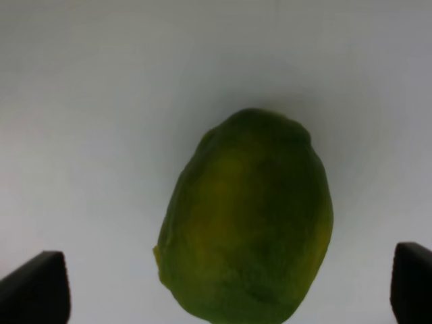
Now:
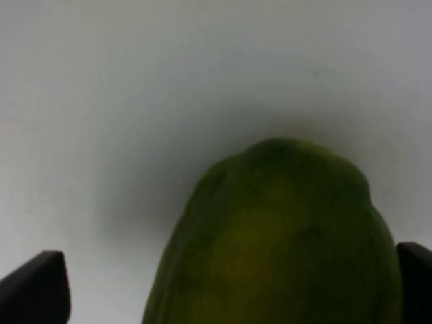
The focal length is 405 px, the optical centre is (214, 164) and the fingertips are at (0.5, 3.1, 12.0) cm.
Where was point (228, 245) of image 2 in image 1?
[211, 173]
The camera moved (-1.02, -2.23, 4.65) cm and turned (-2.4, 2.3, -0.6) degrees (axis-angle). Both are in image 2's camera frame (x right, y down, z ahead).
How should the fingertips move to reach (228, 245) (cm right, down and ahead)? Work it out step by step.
In image 1: (211, 173)
Lens distortion: small
Without the rotation = (211, 173) rotated by (2.4, -2.3, 0.6) degrees = (195, 156)
Shift in y = 156 - 245 = -89 px
Pixels from centre = 156 - 164 = -8 px
Depth = (focal length * move down - pixels from centre * move ahead) / shift = (405 * (-2.23) - (-8) * 4.65) / (-89) = (-903.15 - (-37.2)) / (-89) = -865.95 / (-89) = 9.7 cm
Right of the camera = (x - centre x) * depth / focal length = (228 - 214) * 9.7 / 405 = 0.3 cm
Down from the camera = (y - centre y) * depth / focal length = (245 - 164) * 9.7 / 405 = 1.9 cm
Offset = (right, down, depth) - fingertips = (0.3, 1.9, 9.7) - (0.5, 3.1, 12.0) = (-0.2, -1.2, -2.3) cm
If I closed now, would that point be between the fingertips? no
